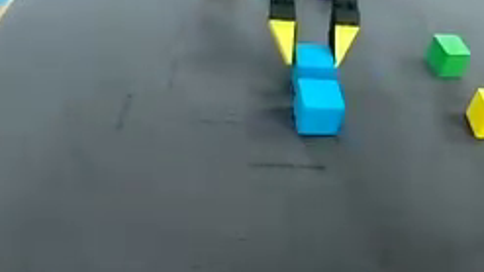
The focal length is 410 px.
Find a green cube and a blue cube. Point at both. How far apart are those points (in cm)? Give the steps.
Green cube: pixel (447, 51), depth: about 32.3 cm
Blue cube: pixel (316, 96), depth: about 28.7 cm
Difference across the image: about 14.8 cm
Depth difference = 32.3 - 28.7 = 3.6 cm
Straight-line distance = sqrt(difference across the image^2 + depth difference^2) = sqrt(14.8^2 + 3.6^2) = 15.2 cm
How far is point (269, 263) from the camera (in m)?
0.239
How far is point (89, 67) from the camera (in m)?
0.358
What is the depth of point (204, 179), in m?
0.280
